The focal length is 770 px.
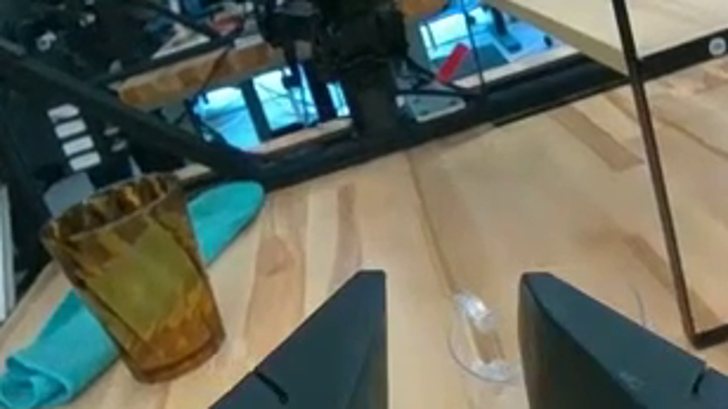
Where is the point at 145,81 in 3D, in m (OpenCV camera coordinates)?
(-0.488, -0.276, 1.740)

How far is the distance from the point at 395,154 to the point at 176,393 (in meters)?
0.349

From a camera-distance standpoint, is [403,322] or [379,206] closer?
[403,322]

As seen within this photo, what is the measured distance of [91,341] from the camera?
21.52 inches

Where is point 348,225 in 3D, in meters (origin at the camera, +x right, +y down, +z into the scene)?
(-0.012, 0.017, 0.633)

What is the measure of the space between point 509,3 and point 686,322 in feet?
0.780

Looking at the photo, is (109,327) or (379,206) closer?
(109,327)

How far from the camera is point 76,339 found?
1.807ft

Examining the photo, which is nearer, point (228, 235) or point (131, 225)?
point (131, 225)

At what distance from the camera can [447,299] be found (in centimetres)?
48.2

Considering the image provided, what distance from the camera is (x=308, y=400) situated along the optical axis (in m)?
0.068

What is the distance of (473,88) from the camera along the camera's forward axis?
78.7cm

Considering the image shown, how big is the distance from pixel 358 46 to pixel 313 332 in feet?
2.168

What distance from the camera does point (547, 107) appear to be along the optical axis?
0.738m

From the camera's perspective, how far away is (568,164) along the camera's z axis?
1.992ft

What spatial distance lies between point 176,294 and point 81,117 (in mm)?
366

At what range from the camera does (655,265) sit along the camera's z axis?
0.437 m

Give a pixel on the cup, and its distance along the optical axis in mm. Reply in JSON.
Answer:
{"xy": [483, 339], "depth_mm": 428}
